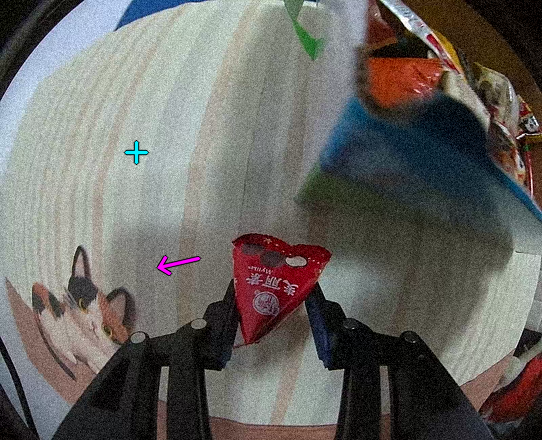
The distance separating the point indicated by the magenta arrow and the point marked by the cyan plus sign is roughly 109 millimetres.
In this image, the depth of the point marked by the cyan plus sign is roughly 155 millimetres.
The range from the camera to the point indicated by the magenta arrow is 165 millimetres.
